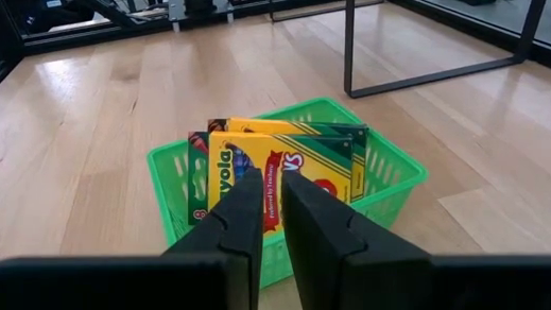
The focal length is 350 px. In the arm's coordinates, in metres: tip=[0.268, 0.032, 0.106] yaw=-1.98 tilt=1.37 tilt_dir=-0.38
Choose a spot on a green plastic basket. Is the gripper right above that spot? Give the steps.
Green plastic basket: at (388, 175)
Spot straight below the gripper: below the picture
Offset right in the picture ≈ 0.073 m
Offset up in the picture ≈ 0.091 m
Picture right, in the arm's axes = (cos(yaw), sin(yaw)) = (cos(-1.98), sin(-1.98)) = (-0.398, -0.917)
Picture up, in the arm's axes = (-sin(yaw), cos(yaw)) = (0.917, -0.398)
Move = offset right * picture right + offset up * picture up = 0.073 * (-0.398, -0.917) + 0.091 * (0.917, -0.398) = (0.054, -0.103) m
Target = tip + move = (0.268, 0.032) + (0.054, -0.103) = (0.322, -0.071) m
Distance to move = sqrt(0.054^2 + (-0.103)^2) = 0.116 m
Lined up (within 0.02 m)? 0.116 >= 0.02, so no
